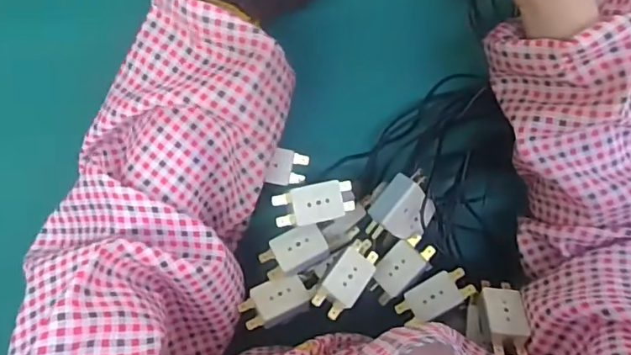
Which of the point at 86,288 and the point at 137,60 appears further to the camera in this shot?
the point at 137,60

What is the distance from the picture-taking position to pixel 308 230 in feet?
1.266

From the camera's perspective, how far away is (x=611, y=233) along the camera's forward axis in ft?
1.152

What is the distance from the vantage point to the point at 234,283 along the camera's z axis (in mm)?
372

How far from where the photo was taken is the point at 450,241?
410 millimetres

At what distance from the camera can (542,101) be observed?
354 mm

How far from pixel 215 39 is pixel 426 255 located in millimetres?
221

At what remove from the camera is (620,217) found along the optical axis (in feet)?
1.176

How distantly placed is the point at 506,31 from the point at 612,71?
0.074 meters

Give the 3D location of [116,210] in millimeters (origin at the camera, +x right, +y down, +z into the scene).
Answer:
(-133, 22, 347)

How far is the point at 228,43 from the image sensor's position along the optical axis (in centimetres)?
34.5

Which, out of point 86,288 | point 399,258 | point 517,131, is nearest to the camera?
point 86,288

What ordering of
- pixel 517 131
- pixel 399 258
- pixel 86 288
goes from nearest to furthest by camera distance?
pixel 86 288 < pixel 517 131 < pixel 399 258

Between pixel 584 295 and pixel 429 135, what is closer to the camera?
pixel 584 295

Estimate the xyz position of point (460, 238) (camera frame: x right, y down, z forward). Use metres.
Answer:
(0.114, 0.048, 0.410)

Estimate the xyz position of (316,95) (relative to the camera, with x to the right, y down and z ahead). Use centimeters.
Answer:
(0.1, -7.4, 47.4)

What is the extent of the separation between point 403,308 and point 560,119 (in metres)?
0.180

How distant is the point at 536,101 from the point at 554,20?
0.181 feet

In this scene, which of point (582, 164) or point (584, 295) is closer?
point (584, 295)

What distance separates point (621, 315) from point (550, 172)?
0.326ft

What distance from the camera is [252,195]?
1.201ft

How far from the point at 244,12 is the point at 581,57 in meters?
0.219

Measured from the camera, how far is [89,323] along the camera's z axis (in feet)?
0.933
